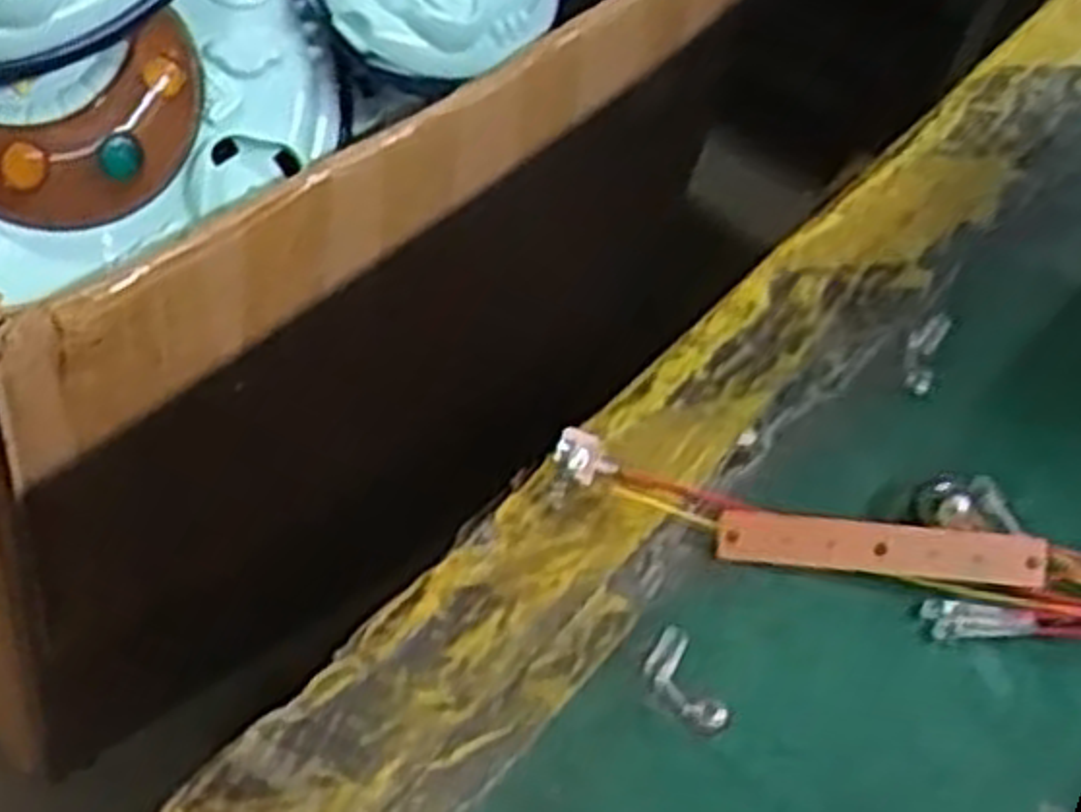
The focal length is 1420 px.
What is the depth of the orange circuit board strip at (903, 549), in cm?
35.8
